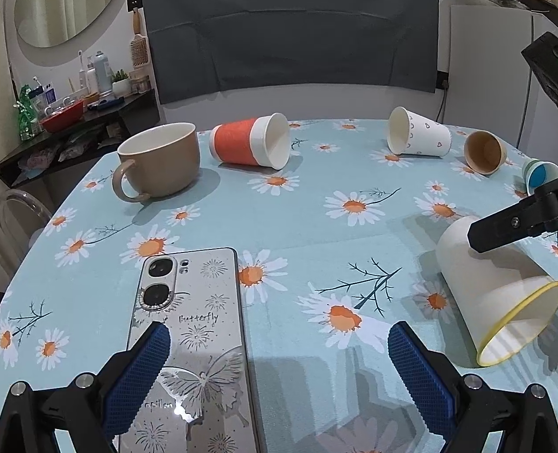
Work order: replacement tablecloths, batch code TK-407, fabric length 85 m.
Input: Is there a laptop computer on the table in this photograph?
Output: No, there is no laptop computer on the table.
Input: Say whether the brown mug located at (159, 164) is located less than 20 inches from the camera that shot this. Reply YES or NO.
Output: YES.
Input: Give me the depth of the phone located at (195, 358). Roughly is fine.
Output: Around 5 inches.
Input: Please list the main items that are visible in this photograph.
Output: Phone, mugs, cups, floral tablecloth, gripper fingers
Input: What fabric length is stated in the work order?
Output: The stated fabric length is 85 m.
Input: How far back from the lens is pixel (351, 199)? Roughly is fine.
Output: Around 11 inches.
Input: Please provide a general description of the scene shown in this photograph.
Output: The photograph shows a table covered with a blue-grey cloth printed with daisies. A phone in a patterned silver case lies on the cloth, and several cups and mugs are placed around it, many of them on their sides. Black gripper fingers are visible at the edges of the view.
